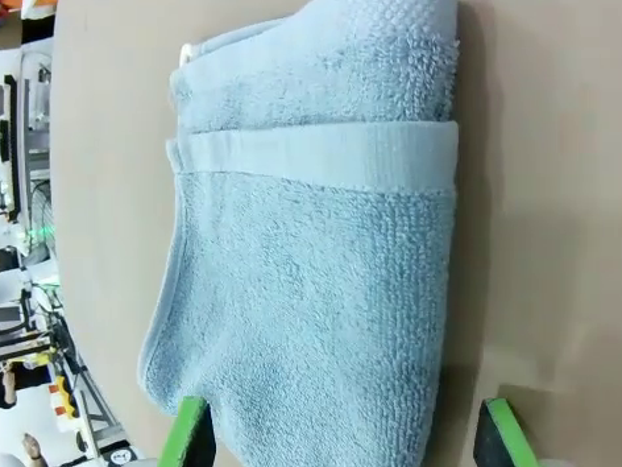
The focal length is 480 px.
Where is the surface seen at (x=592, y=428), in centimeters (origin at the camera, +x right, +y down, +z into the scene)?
(7.8, 5.4, 11.0)

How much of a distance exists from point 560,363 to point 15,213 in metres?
1.708

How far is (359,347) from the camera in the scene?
13.8 centimetres

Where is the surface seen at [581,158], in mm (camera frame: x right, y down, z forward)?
(68, -20, 107)

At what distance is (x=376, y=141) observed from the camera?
0.120m

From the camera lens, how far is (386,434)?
138 millimetres

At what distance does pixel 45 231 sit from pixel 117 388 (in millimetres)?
1745

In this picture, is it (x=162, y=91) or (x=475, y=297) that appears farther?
(x=162, y=91)

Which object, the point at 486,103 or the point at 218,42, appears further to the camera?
the point at 218,42

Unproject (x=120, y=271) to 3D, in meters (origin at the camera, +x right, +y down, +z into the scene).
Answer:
(-0.183, 0.034, 0.435)

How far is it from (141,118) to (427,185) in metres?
0.285

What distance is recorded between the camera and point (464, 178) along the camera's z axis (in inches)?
5.38

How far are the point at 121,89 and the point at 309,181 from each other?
297 millimetres

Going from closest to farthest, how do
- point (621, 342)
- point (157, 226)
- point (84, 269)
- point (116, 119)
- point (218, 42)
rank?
point (621, 342), point (218, 42), point (157, 226), point (116, 119), point (84, 269)

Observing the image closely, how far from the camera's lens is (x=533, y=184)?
119mm

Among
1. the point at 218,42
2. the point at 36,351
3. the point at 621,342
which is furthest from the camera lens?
the point at 36,351

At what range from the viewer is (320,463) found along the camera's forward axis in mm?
158

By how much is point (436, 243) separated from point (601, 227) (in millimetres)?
44

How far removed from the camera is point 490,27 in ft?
0.400

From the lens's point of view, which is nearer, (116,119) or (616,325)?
(616,325)

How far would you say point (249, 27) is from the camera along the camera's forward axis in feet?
0.642

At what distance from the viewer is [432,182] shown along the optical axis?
0.382ft

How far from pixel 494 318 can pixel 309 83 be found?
92 mm
